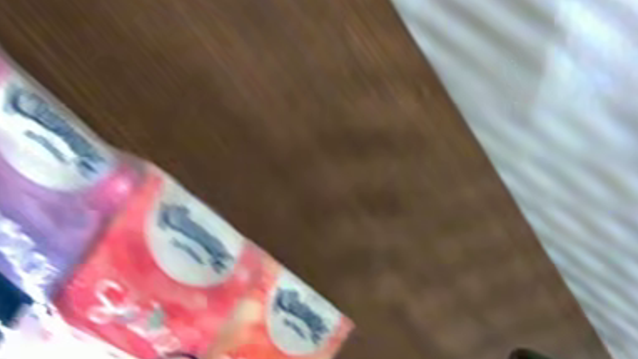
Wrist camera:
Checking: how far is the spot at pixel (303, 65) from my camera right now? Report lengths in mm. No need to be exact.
252

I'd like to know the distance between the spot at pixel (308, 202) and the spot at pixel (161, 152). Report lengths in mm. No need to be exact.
78

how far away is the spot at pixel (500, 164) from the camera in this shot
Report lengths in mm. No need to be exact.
343

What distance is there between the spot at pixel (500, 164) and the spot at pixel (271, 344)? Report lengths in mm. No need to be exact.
210

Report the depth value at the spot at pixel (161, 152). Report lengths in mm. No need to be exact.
213

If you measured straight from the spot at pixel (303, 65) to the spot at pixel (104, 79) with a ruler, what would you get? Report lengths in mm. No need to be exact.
93

